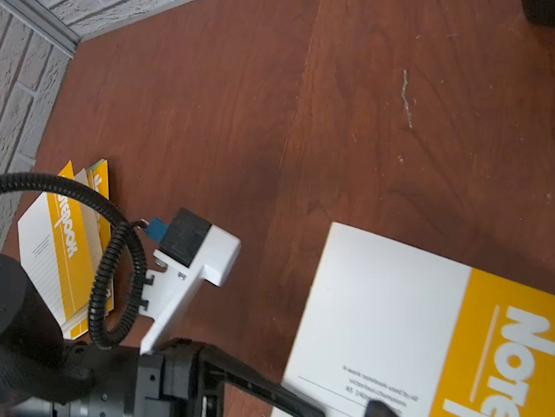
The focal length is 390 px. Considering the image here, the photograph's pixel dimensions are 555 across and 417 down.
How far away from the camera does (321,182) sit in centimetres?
35.3

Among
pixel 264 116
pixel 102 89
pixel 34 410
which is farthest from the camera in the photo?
pixel 102 89

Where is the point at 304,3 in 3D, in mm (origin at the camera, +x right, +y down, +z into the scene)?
(23, -204, 429)

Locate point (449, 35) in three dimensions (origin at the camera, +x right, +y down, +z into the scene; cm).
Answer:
(12.9, -12.7, 34.4)

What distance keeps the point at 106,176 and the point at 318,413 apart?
0.389 metres

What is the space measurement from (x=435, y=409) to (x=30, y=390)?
0.205 m

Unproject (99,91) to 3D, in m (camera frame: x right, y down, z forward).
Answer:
(-0.295, -0.181, 0.586)

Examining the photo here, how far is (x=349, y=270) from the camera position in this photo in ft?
0.813

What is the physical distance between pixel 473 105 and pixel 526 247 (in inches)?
3.94

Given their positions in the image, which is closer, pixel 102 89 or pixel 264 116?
pixel 264 116

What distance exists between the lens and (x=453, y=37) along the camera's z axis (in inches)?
13.47

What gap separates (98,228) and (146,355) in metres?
0.293

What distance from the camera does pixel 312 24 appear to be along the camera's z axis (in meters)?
0.416

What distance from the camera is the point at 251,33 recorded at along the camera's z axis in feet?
1.493

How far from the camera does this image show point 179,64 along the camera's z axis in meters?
0.503

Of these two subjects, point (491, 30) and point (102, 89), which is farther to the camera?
point (102, 89)

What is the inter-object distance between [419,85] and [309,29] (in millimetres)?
136

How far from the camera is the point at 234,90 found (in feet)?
1.442

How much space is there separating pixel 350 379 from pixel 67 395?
0.506ft

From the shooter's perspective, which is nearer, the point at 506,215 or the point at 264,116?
the point at 506,215

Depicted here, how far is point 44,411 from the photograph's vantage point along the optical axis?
197 millimetres

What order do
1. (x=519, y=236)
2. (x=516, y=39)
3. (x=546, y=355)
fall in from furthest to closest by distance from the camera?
1. (x=516, y=39)
2. (x=519, y=236)
3. (x=546, y=355)

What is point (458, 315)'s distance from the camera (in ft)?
0.768
